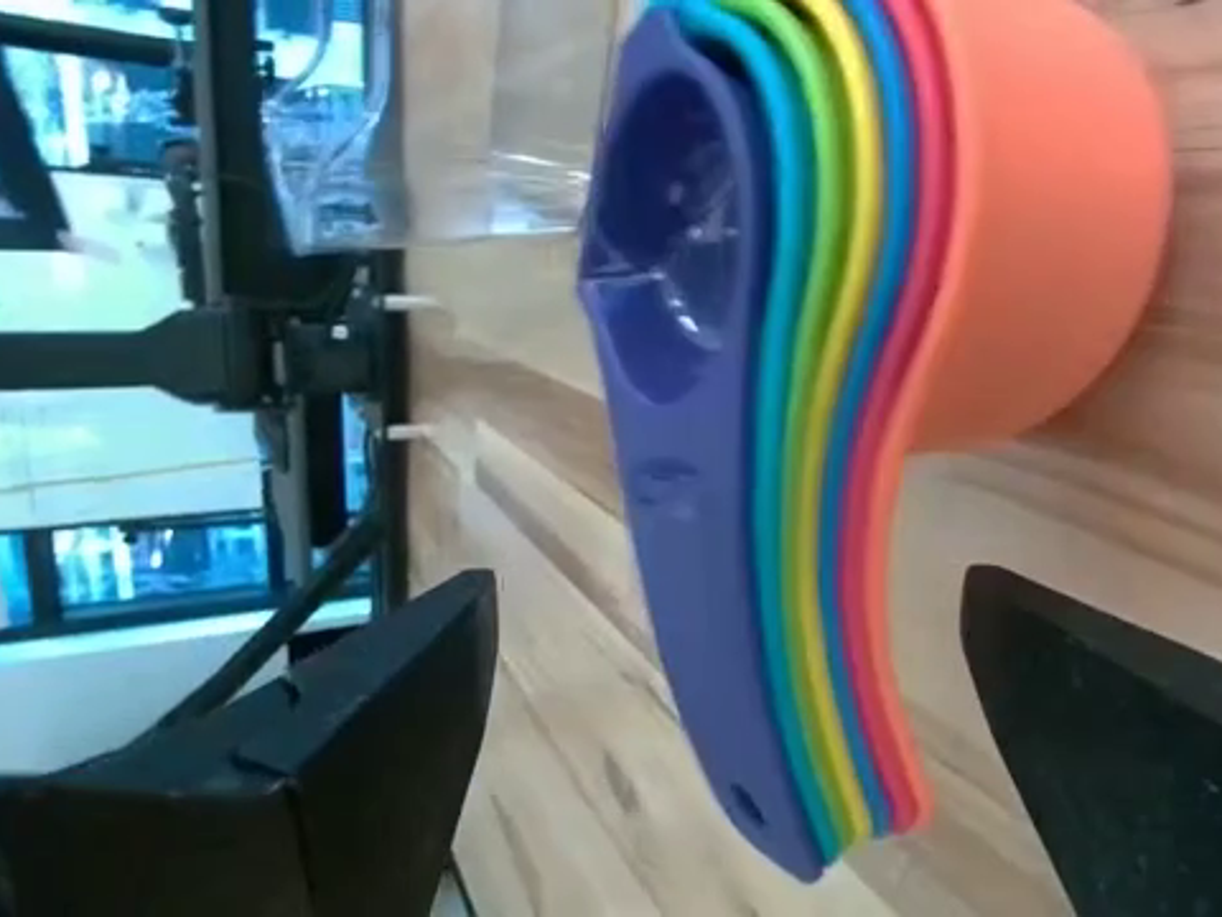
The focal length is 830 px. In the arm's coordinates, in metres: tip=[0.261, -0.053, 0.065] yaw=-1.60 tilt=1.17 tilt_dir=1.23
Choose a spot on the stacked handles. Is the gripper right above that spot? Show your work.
Stacked handles: pixel (785, 666)
Going straight down, the gripper lands at: (796, 594)
Error right in the image ≈ -0.003 m
Error up in the image ≈ -0.011 m
Image right, in the arm's axes = (cos(yaw), sin(yaw)) = (cos(-1.60), sin(-1.60)) = (-0.029, -1.000)
Image up, in the arm's axes = (-sin(yaw), cos(yaw)) = (1.000, -0.029)
Move = error right × image right + error up × image up = -0.003 × (-0.029, -1.000) + (-0.011) × (1.000, -0.029) = (-0.011, 0.003) m
New position = tip + move = (0.261, -0.053) + (-0.011, 0.003) = (0.250, -0.050) m
Length of the move = √((-0.011)² + 0.003²) = 0.011 m
Lined up (within 0.02 m)? 0.011 < 0.02, so yes
